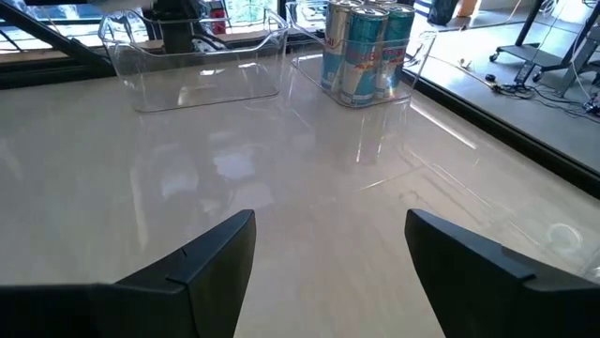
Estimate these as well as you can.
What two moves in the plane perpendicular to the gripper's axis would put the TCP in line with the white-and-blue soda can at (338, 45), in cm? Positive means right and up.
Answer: 4.0, 7.0
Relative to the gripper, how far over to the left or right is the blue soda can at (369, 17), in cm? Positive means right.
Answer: 7.5
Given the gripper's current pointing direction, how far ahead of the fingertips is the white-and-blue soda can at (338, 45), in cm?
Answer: 40.6
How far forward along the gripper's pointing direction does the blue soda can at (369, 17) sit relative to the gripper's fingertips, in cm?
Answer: 35.6
